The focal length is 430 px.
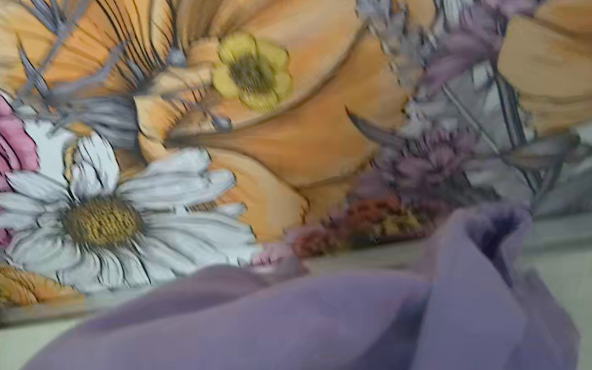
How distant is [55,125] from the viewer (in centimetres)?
32.9

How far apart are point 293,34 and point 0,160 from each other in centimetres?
29.3

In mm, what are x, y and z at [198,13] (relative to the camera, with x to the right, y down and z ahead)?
(-64, -103, 265)

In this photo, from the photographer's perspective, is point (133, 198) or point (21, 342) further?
point (21, 342)

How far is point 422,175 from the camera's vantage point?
403mm

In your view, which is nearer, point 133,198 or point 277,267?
point 133,198

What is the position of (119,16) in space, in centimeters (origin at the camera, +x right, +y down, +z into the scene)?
(-11.6, -10.3, 26.1)

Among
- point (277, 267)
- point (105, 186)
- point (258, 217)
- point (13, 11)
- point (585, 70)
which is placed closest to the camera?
point (13, 11)

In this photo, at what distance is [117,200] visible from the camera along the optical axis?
16.20 inches

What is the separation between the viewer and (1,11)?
0.251 meters

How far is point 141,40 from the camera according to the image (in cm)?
27.6

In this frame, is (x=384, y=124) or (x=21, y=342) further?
(x=21, y=342)

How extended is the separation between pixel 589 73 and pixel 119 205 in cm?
40.1

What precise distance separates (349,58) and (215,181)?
166mm

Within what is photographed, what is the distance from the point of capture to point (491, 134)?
367 mm

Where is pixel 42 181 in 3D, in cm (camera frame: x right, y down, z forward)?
(-24.9, -0.3, 38.3)

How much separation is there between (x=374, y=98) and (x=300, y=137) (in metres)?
0.065

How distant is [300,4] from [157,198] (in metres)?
0.234

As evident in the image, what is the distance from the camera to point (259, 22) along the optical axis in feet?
0.895

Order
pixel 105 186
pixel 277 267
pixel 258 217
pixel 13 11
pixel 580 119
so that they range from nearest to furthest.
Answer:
pixel 13 11 < pixel 580 119 < pixel 105 186 < pixel 258 217 < pixel 277 267

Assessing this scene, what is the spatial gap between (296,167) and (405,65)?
0.124m

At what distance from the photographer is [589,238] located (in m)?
0.440

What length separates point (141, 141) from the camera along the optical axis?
0.350m
